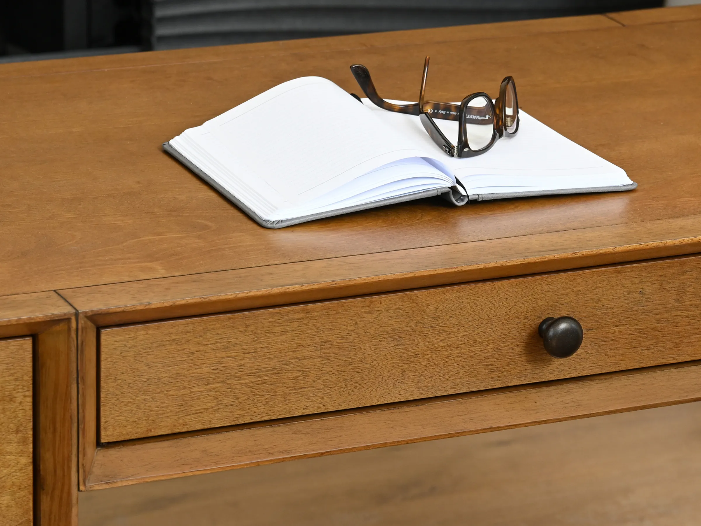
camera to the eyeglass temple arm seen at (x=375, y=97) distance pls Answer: Depth: 36.6 in.
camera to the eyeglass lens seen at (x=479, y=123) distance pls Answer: Depth: 35.6 in.
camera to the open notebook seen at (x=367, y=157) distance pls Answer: Depth: 31.7 in.
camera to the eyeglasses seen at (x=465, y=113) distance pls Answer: Depth: 33.7 in.
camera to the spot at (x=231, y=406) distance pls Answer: Depth: 30.1 in.
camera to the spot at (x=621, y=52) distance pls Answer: Depth: 43.5 in.
